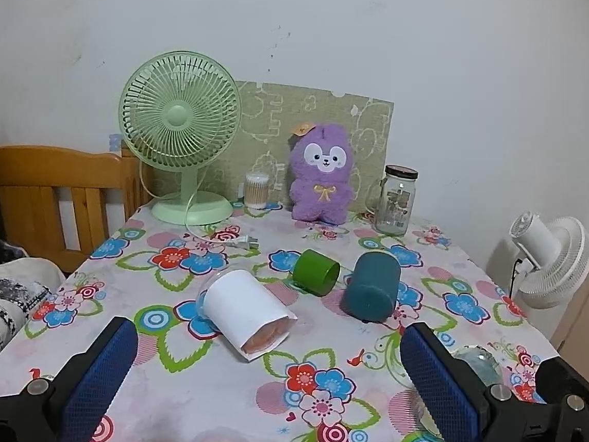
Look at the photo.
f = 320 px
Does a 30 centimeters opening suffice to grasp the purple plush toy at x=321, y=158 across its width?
yes
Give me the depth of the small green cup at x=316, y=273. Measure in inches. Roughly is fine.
16 inches
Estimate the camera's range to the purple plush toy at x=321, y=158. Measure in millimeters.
655 millimeters
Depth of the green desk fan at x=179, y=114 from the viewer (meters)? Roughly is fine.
0.49 meters
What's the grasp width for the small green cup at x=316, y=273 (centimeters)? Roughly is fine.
6 centimeters
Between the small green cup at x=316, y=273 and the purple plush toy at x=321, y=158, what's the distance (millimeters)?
326 millimeters
